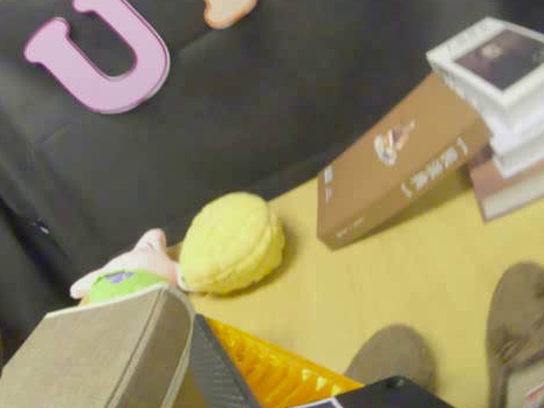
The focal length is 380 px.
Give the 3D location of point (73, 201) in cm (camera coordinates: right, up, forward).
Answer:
(-50.8, 0.3, 89.2)

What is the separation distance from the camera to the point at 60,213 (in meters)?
0.876

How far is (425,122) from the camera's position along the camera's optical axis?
1.724 feet

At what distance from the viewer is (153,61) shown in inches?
29.12

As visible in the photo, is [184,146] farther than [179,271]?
Yes

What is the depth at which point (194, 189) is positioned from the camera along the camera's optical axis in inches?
35.92

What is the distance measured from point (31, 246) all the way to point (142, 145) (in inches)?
16.88

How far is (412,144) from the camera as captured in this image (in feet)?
1.711

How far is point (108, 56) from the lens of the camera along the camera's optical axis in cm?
72.7

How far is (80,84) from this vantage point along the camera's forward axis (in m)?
0.761

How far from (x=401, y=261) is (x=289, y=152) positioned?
0.461 metres

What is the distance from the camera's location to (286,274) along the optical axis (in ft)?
1.859

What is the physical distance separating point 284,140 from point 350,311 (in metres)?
0.501

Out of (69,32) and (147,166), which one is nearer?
(69,32)

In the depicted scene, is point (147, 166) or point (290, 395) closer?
point (290, 395)

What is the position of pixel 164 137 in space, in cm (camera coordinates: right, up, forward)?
(-24.3, 17.6, 84.2)

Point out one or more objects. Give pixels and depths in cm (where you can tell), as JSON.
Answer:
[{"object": "yellow round plush", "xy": [233, 243], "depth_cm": 54.6}, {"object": "small plush toy", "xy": [125, 271], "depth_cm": 55.5}, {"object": "brown book", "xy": [396, 161], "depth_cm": 53.3}, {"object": "tabletop", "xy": [431, 267]}]

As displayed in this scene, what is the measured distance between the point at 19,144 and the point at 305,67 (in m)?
0.732
